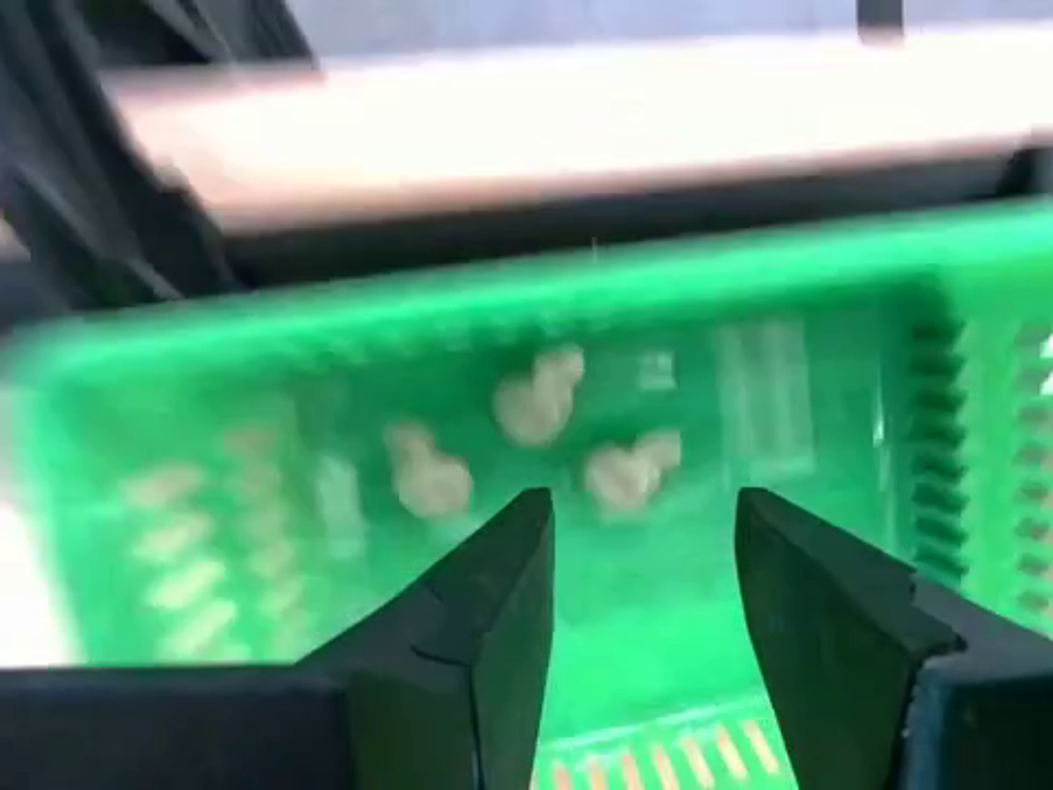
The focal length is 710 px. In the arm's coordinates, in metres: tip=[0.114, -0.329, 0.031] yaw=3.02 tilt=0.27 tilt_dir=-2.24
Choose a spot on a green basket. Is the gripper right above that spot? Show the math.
Green basket: at (597, 418)
Where the gripper would land: (622, 470)
Offset right in the image ≈ -0.004 m
Offset up in the image ≈ 0.010 m
Image right, in the arm's axes = (cos(yaw), sin(yaw)) = (cos(3.02), sin(3.02)) = (-0.993, 0.121)
Image up, in the arm's axes = (-sin(yaw), cos(yaw)) = (-0.121, -0.993)
Move = offset right × image right + offset up × image up = -0.004 × (-0.993, 0.121) + 0.010 × (-0.121, -0.993) = (0.003, -0.010) m
Goal = tip + move = (0.114, -0.329) + (0.003, -0.010) = (0.117, -0.339) m
Length of the move = √(0.003² + (-0.010)²) = 0.010 m
Lined up (within 0.02 m)? 0.010 < 0.02, so yes
